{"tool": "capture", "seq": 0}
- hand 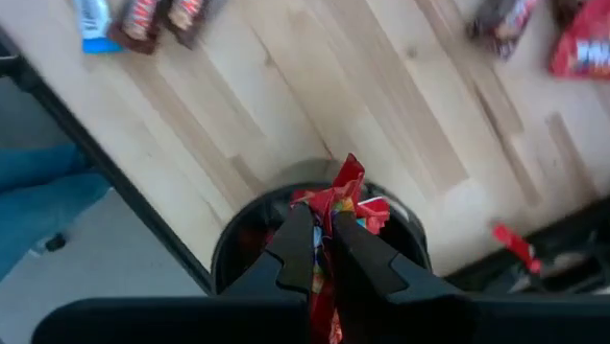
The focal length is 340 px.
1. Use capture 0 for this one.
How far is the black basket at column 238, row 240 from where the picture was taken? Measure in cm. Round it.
23 cm
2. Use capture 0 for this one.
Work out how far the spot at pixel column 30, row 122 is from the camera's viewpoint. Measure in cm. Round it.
127 cm
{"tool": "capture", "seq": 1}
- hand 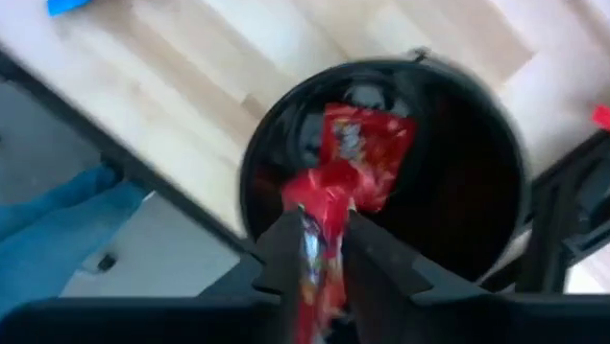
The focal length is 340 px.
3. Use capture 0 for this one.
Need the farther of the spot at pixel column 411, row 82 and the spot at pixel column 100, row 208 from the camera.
The spot at pixel column 100, row 208
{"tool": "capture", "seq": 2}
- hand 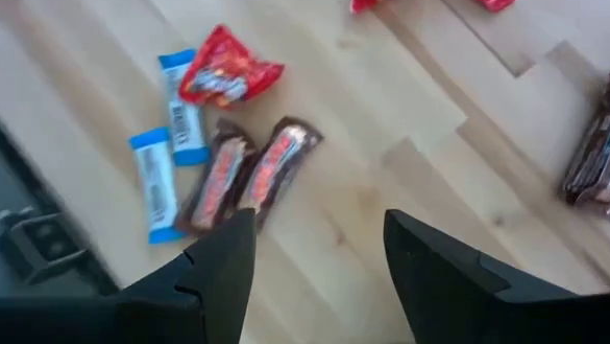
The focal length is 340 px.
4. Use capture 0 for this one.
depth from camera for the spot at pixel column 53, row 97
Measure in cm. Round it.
31 cm
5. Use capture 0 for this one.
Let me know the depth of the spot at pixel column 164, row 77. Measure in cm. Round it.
30 cm
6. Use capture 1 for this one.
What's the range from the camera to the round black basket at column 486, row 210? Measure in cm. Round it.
19 cm
